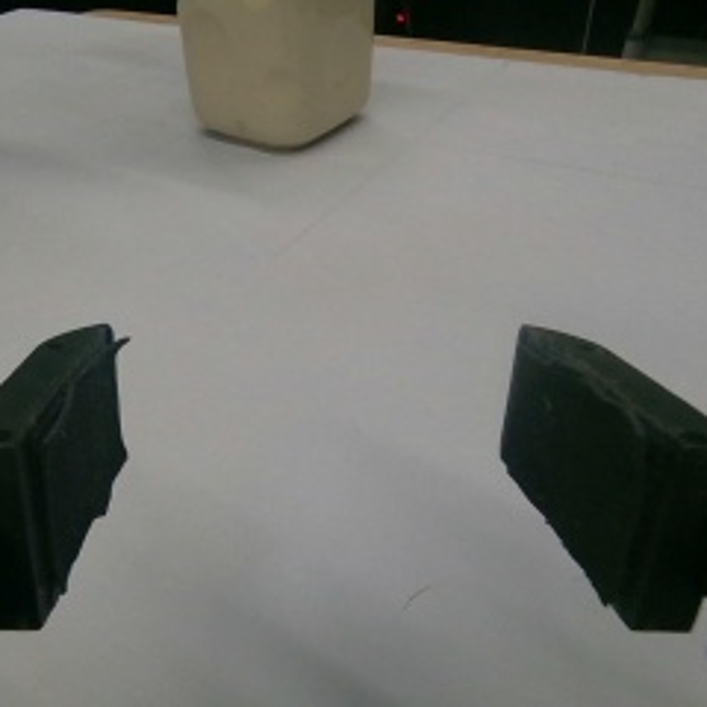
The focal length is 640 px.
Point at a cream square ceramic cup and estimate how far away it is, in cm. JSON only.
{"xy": [278, 51], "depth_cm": 29.3}
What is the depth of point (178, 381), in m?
0.20
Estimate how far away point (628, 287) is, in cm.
22.2
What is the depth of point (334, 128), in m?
0.34
